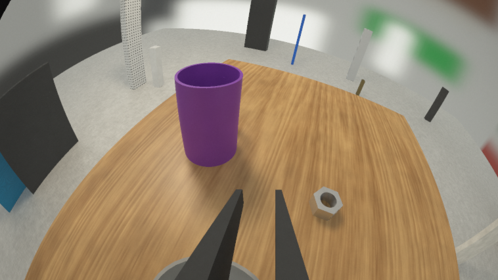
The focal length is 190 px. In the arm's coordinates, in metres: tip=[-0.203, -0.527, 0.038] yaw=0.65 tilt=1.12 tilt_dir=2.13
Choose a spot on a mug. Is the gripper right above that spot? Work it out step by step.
Mug: at (209, 111)
Spot straight below the gripper: (249, 238)
Offset right in the picture ≈ -0.054 m
Offset up in the picture ≈ 0.085 m
Picture right, in the arm's axes = (cos(yaw), sin(yaw)) = (cos(0.65), sin(0.65)) = (0.796, 0.605)
Picture up, in the arm's axes = (-sin(yaw), cos(yaw)) = (-0.605, 0.796)
Move = offset right × picture right + offset up × picture up = -0.054 × (0.796, 0.605) + 0.085 × (-0.605, 0.796) = (-0.094, 0.035) m
New position = tip + move = (-0.203, -0.527) + (-0.094, 0.035) = (-0.297, -0.492) m
Distance to move = √((-0.094)² + 0.035²) = 0.100 m
Lined up (within 0.02 m)? 0.100 ≥ 0.02, so no
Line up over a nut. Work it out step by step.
Nut: at (328, 198)
Spot straight below the gripper: (249, 238)
Offset right in the picture ≈ 0.087 m
Offset up in the picture ≈ 0.052 m
Picture right, in the arm's axes = (cos(yaw), sin(yaw)) = (cos(0.65), sin(0.65)) = (0.796, 0.605)
Picture up, in the arm's axes = (-sin(yaw), cos(yaw)) = (-0.605, 0.796)
Move = offset right × picture right + offset up × picture up = 0.087 × (0.796, 0.605) + 0.052 × (-0.605, 0.796) = (0.038, 0.094) m
New position = tip + move = (-0.203, -0.527) + (0.038, 0.094) = (-0.165, -0.433) m
Distance to move = √(0.038² + 0.094²) = 0.101 m
Already lined up (within 0.02 m)? 0.101 ≥ 0.02, so no
